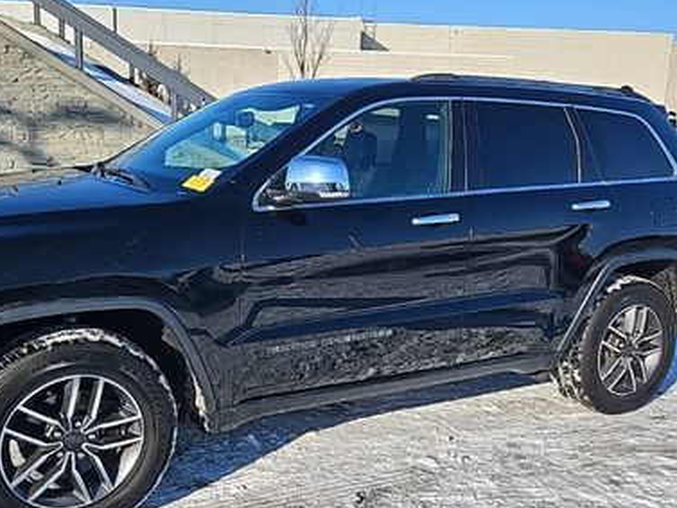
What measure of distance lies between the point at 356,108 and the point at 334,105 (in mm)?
113

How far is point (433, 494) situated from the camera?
3531 millimetres

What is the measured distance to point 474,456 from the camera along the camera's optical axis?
3.93m

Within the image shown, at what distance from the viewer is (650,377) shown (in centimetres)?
473

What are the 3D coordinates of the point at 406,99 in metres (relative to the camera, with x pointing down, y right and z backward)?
(-0.77, 0.34, -3.88)

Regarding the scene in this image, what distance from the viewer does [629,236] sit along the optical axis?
452 centimetres

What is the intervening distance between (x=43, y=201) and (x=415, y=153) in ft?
5.90

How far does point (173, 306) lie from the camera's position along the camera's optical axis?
3.09 meters

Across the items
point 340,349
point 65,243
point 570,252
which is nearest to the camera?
point 65,243

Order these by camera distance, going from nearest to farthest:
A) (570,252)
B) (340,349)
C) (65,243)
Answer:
1. (65,243)
2. (340,349)
3. (570,252)

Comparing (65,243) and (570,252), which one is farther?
(570,252)

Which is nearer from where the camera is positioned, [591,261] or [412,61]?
[591,261]

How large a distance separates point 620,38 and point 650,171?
1714 inches

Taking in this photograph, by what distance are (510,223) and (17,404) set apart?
2.52m

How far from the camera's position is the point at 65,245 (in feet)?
9.51

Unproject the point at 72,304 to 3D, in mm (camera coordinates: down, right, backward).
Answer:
(194, -1029, -2921)

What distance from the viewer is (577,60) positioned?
4459 cm

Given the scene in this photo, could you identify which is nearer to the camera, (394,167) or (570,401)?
(394,167)

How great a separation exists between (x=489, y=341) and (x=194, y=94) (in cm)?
924

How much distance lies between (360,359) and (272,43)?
46443 millimetres

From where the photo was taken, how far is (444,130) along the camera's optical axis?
3.96m

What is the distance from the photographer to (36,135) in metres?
11.0

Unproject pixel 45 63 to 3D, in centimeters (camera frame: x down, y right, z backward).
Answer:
(-272, -418, -1090)
